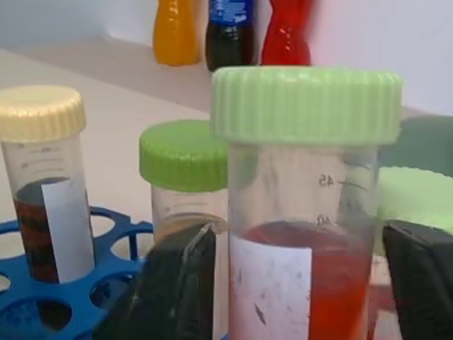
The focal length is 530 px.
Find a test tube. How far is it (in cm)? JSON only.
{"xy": [36, 120], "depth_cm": 18.7}
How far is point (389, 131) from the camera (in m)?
0.09
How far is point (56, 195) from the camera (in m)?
0.21
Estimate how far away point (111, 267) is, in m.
0.23
